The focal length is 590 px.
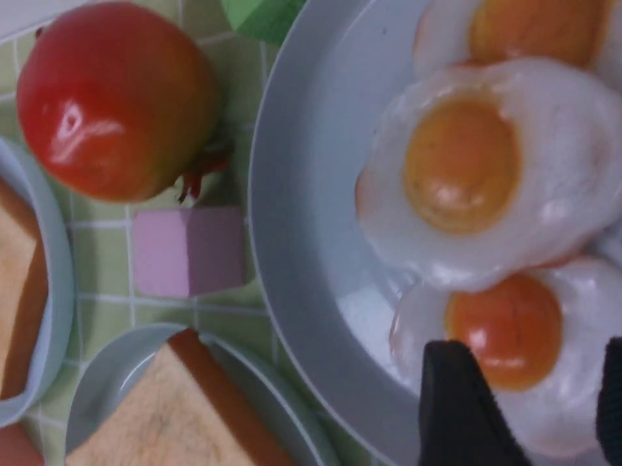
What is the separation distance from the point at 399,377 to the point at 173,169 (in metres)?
0.120

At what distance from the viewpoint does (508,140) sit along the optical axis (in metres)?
0.181

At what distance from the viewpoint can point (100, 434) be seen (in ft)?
0.933

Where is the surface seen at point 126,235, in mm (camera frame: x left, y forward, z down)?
(100, 318, 2)

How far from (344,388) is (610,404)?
12.8 centimetres

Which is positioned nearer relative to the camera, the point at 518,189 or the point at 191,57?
the point at 518,189

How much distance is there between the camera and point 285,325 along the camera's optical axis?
0.750 ft

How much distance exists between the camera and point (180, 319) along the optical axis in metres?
0.294

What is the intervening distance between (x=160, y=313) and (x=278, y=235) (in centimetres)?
10.0

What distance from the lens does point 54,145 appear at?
21.9cm

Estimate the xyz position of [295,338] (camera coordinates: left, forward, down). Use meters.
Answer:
(0.006, 0.227, 0.041)

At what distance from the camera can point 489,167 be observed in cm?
18.3

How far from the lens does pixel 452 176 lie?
18.8cm

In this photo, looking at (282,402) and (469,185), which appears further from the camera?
(282,402)

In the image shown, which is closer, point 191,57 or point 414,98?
point 414,98

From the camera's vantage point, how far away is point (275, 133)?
0.234 metres

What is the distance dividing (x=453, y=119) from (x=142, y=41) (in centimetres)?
11.7

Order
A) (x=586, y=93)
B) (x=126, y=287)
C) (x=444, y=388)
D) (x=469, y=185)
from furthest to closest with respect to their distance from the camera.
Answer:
(x=126, y=287), (x=469, y=185), (x=586, y=93), (x=444, y=388)

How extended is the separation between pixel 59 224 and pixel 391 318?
212mm

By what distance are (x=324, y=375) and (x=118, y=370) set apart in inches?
5.58

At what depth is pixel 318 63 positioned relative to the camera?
227mm

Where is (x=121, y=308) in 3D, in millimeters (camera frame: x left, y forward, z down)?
(105, 324, 42)

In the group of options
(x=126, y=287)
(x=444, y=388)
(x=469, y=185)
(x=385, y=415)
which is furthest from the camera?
(x=126, y=287)
